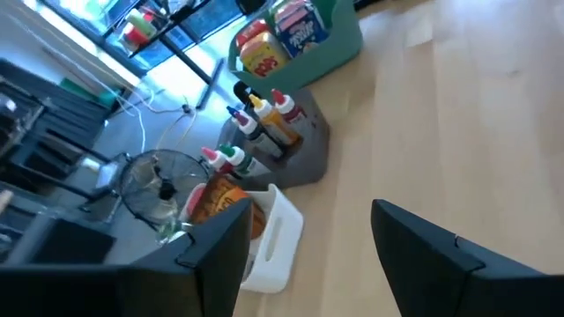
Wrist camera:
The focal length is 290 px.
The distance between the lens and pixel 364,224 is 0.37 m.
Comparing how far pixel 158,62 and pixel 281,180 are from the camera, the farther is pixel 158,62.
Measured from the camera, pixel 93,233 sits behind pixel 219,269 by 2.36 m.
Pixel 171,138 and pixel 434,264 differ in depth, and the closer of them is pixel 434,264.
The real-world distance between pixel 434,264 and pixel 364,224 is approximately 0.32 m.
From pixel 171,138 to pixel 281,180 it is 2.73 m.
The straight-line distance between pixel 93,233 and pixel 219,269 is 2.92 m.
